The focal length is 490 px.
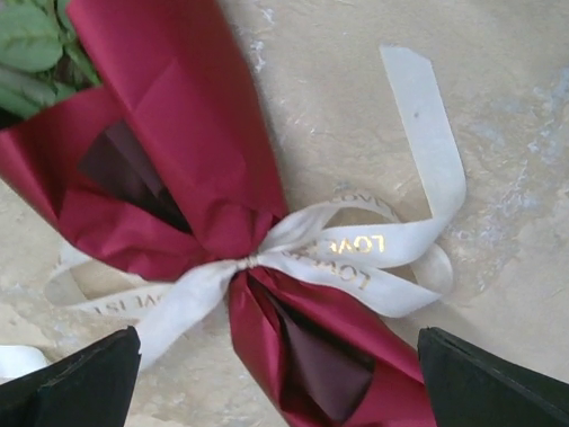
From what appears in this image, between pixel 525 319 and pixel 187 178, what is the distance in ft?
0.744

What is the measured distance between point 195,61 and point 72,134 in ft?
0.241

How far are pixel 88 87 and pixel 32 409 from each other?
20.4 cm

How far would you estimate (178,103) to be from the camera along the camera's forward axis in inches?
9.49

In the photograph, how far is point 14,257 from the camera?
0.327m

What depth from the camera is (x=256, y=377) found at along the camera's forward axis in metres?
0.289

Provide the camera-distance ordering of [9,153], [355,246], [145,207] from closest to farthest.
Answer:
[9,153]
[145,207]
[355,246]

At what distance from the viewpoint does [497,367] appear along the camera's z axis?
0.099 m

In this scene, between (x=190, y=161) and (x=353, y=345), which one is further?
(x=353, y=345)

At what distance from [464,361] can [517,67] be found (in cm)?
22.4

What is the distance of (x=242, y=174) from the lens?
10.35 inches

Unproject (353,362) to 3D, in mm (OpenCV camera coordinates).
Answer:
(39, 84, 276)

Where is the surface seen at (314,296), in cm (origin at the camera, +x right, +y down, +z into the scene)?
(1.7, 4.8, 28.0)

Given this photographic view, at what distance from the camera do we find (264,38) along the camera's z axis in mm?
285

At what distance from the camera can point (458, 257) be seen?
0.303 metres

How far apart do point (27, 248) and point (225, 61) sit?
0.187 meters

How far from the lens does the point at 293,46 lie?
0.284 meters

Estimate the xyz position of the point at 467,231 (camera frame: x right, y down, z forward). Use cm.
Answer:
(11.2, 1.1, 29.9)

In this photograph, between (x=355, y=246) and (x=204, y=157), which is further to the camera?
(x=355, y=246)

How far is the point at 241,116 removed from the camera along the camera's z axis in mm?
262

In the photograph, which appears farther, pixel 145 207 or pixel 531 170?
pixel 531 170

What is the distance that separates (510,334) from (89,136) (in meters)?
0.278

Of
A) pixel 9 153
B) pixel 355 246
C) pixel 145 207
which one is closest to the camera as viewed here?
pixel 9 153
